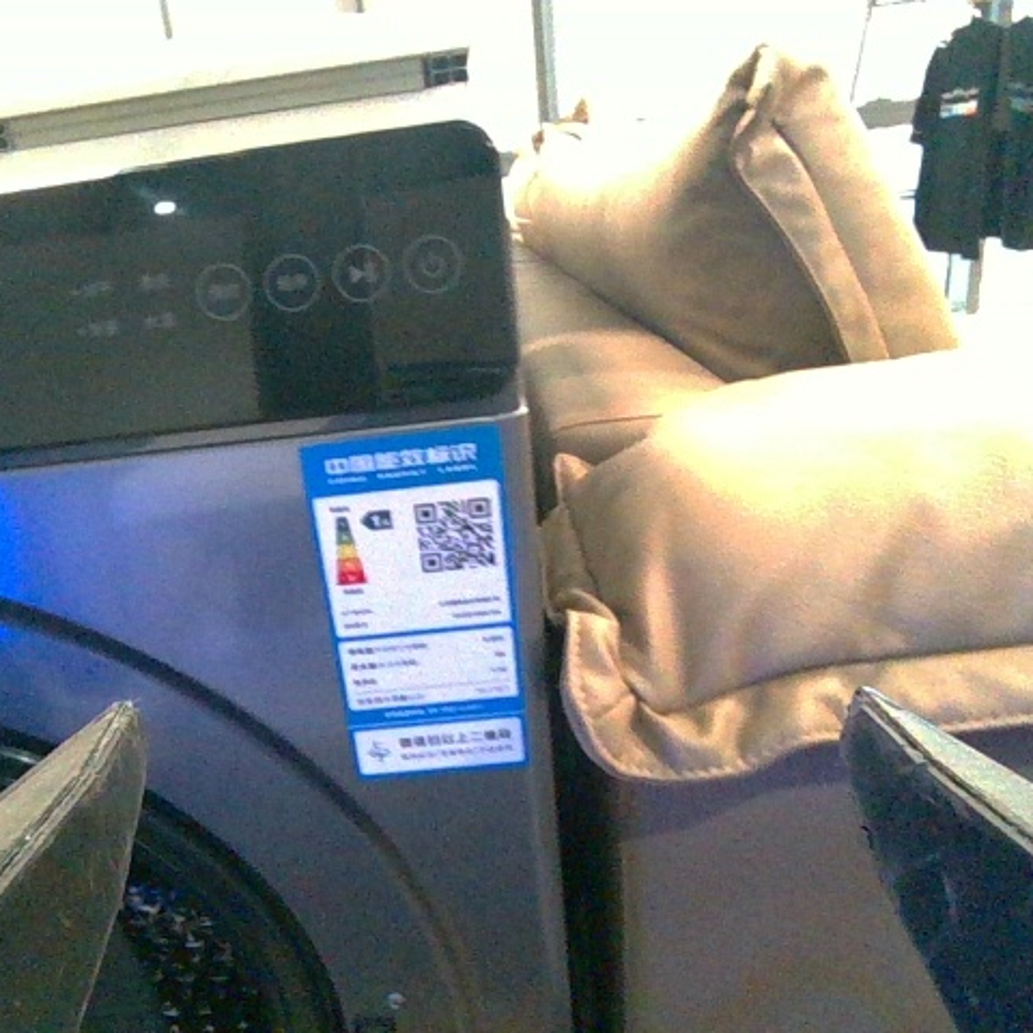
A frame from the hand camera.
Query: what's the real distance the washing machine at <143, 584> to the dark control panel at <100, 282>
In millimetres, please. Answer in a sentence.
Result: The real-world distance between the washing machine at <143, 584> and the dark control panel at <100, 282> is approximately 106 millimetres.
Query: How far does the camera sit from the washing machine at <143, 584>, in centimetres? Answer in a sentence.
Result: Relative to the camera, the washing machine at <143, 584> sits at a depth of 31.0 centimetres.
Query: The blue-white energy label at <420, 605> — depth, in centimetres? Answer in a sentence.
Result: From the lens, the blue-white energy label at <420, 605> is about 31.0 centimetres away.
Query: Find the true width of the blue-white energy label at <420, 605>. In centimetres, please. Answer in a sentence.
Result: The blue-white energy label at <420, 605> is approximately 6.8 centimetres in width.
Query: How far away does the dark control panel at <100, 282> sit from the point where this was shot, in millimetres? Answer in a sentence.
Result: The dark control panel at <100, 282> has a depth from the camera of 274 millimetres.
